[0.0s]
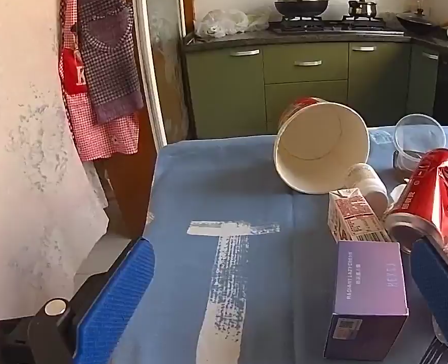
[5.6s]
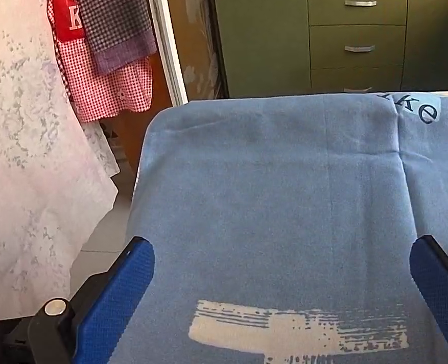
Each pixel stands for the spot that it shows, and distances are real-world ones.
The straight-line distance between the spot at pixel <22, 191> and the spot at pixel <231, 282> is 26.2 in.
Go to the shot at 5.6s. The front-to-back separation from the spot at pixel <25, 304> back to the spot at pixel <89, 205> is 12.3 in.
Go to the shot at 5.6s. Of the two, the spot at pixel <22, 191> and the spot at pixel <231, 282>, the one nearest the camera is the spot at pixel <231, 282>.
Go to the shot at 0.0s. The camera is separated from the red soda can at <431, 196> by 9.5 in.
